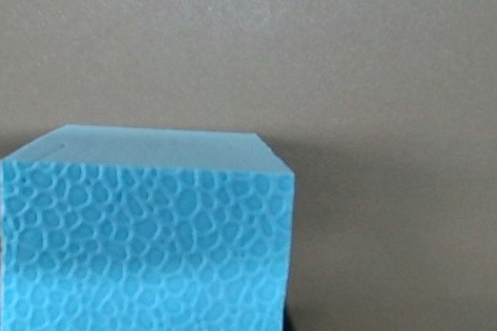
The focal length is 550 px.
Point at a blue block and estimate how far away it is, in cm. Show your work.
Location: (145, 237)
Opposite edges: (0, 281), (286, 289)
Size in the image = √((286 - 0)² + (289 - 281)²) = 286 px
Physical size ≈ 6.1 cm
Distance from the camera = focal length × physical size / size in the image = 550 × 6.1 / 286 = 11.7 cm
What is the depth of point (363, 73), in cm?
16.7
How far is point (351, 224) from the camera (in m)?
0.171
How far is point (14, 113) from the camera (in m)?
0.167
